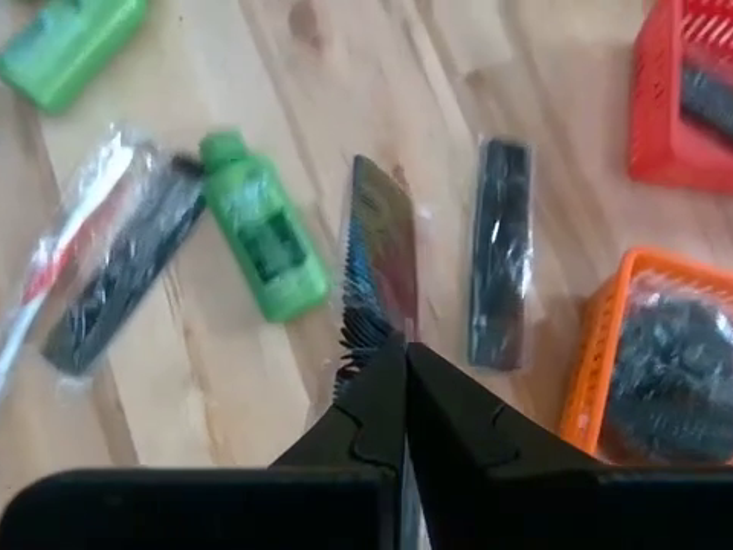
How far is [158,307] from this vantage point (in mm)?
254

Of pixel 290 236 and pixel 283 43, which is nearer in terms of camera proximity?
pixel 290 236

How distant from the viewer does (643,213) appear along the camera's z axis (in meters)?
0.282

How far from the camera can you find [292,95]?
0.916 ft

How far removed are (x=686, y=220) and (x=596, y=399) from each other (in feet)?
0.458

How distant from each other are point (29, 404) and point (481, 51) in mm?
310

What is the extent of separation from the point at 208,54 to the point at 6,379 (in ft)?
0.660

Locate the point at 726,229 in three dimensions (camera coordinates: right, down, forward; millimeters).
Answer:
(206, -26, 283)

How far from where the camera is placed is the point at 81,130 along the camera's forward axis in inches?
10.47

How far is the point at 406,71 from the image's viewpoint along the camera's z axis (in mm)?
286

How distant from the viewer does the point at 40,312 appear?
24.3 cm

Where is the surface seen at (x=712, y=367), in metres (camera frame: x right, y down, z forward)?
(0.163, 0.044, 0.232)

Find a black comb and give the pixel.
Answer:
[376, 251]

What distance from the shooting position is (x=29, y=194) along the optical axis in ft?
0.848

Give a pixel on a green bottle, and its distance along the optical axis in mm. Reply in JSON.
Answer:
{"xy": [264, 229], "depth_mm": 237}

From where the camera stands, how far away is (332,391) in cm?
25.2

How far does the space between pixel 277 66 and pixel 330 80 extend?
0.032m

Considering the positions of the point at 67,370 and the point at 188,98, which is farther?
the point at 188,98

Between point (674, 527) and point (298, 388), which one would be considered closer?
point (674, 527)
